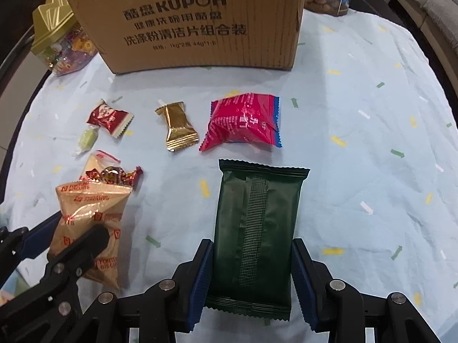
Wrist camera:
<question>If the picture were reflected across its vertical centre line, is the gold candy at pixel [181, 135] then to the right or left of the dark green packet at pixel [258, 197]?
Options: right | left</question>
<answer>right</answer>
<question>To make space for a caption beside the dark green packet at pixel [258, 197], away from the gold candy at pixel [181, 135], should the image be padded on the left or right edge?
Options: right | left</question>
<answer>right</answer>
